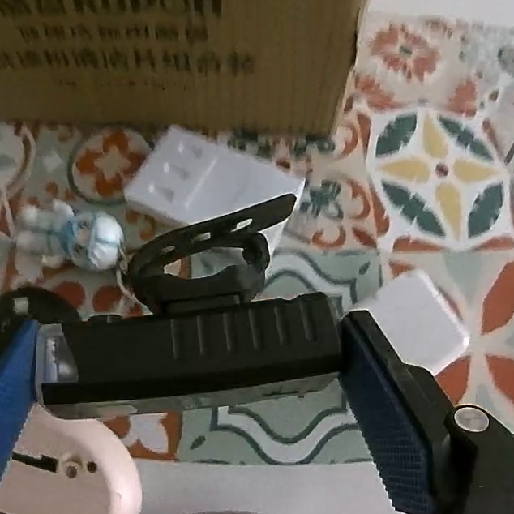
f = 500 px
breadth of the small astronaut figure keychain ... 2cm.
the white power strip near (191, 177) observed depth ... 24cm.
the small astronaut figure keychain camera depth ... 22cm.
